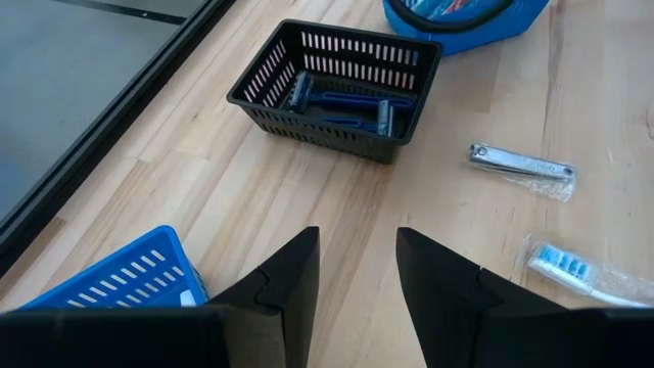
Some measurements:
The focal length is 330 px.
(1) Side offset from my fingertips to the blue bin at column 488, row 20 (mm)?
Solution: 138 mm right
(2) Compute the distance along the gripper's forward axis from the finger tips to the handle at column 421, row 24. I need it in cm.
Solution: 23.3 cm
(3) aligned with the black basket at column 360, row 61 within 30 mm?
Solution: nope
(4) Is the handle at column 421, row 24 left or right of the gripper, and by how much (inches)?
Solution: 2.8 in right
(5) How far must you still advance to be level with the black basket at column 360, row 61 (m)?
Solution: 0.242 m
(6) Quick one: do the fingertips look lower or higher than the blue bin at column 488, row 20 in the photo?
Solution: lower
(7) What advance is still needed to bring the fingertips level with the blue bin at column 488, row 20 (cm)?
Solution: 24.6 cm
